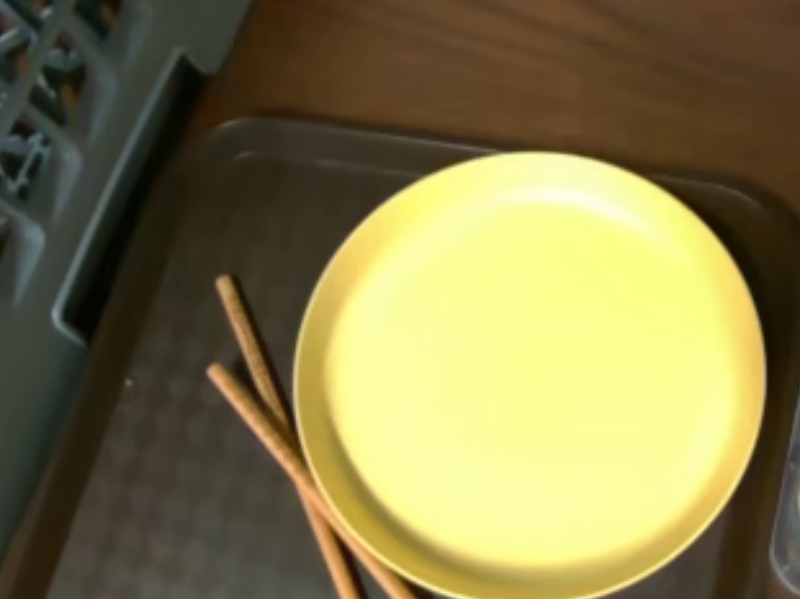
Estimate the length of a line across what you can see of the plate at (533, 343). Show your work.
Physical span ≈ 18.6 cm
Edge pixels: (297, 379), (765, 379)
Span in pixels = 765 − 297 = 468 px
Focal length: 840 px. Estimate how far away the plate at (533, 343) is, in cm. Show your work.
Depth = focal length × physical span / span in pixels = 840 × 18.6 / 468 = 33.4 cm
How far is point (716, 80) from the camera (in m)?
0.367
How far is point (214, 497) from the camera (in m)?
0.369
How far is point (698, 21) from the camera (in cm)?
37.8
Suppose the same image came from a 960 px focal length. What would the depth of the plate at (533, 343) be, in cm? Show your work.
Depth = focal length × physical span / span in pixels = 960 × 18.6 / 468 = 38.2 cm
